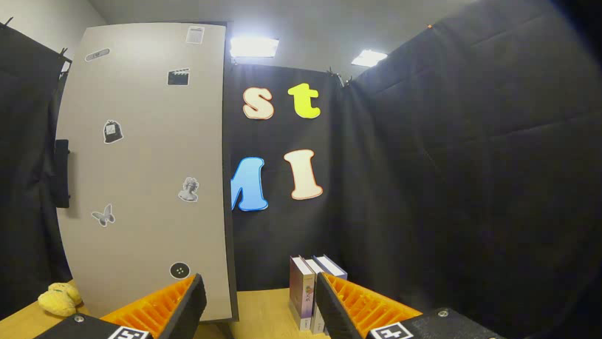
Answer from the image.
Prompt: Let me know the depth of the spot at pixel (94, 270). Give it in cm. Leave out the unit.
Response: 29.0

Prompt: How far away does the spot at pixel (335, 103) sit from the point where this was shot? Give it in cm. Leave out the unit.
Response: 149.8

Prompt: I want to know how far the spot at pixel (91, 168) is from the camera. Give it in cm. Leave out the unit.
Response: 30.8

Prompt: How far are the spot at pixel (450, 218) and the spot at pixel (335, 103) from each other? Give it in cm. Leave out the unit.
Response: 107.4

